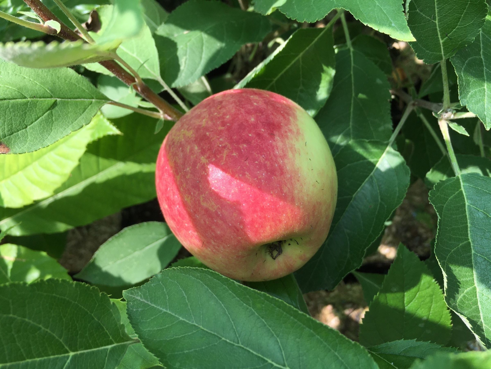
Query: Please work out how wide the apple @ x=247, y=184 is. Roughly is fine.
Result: About 7 cm.
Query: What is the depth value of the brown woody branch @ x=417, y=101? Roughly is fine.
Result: About 27 cm.
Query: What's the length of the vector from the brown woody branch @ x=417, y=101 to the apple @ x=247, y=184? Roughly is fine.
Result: About 11 cm.
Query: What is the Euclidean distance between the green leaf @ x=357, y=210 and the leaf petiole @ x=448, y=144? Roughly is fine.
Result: About 5 cm.
